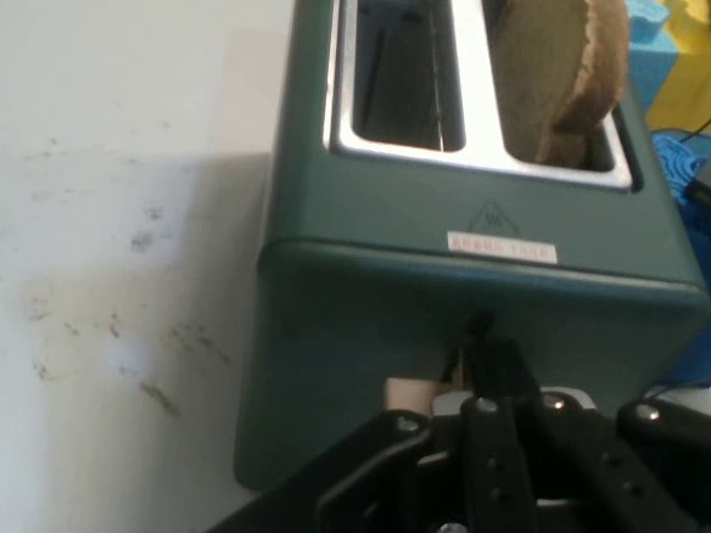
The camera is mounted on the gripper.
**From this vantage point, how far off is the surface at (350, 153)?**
21.3 cm

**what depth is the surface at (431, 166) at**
21.6 cm

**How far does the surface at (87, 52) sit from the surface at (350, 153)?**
31.9 cm

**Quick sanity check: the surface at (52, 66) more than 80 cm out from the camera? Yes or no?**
no

